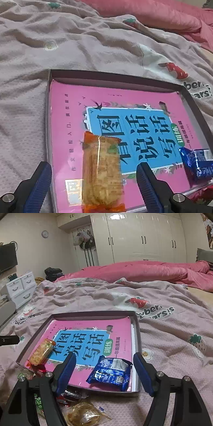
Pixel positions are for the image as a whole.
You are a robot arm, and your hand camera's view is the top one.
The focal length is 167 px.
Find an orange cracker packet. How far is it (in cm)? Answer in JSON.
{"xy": [102, 174], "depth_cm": 18.2}
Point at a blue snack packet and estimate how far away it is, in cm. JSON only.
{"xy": [198, 163], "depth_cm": 23.0}
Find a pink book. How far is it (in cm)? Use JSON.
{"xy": [69, 104], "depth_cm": 25.8}
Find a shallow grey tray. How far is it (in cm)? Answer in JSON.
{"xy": [199, 115], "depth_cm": 31.0}
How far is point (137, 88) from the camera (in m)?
0.324
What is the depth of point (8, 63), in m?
0.262
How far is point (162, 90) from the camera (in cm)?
34.3
